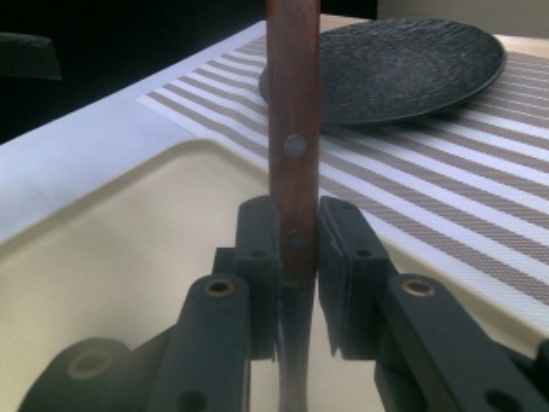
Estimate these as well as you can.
How far is the dark round plate at column 404, row 57 from where the picture was taken? In centimeters, please. Leave out the unit.
36.4
At what distance from the camera does the spot at pixel column 364, row 116 appear? In centimeters, please. Leave out the unit.
28.8
How much distance separates the camera from the spot at pixel column 77, row 184? In centimeters, please. Leave out the unit.
32.8
